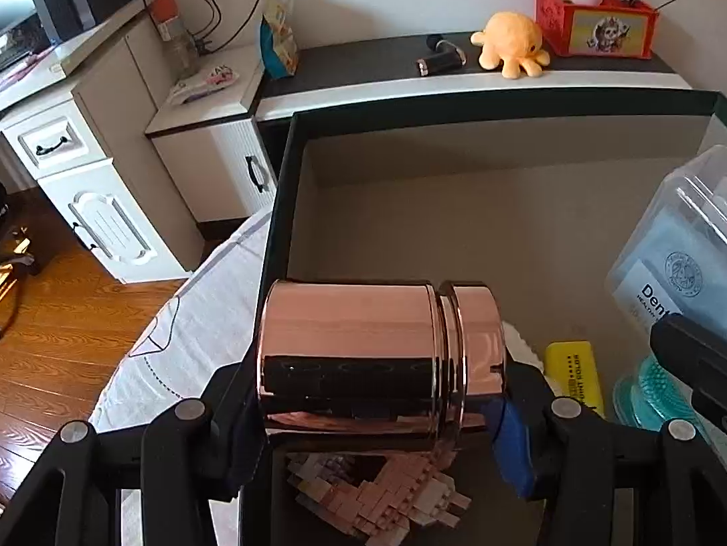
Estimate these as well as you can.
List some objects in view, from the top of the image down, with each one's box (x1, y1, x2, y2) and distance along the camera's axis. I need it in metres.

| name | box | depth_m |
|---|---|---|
| orange octopus plush | [471, 11, 550, 79] | 0.870 |
| white cabinet | [153, 119, 275, 222] | 1.017 |
| white cabinet | [39, 159, 187, 283] | 0.860 |
| yellow small box | [544, 341, 606, 418] | 0.144 |

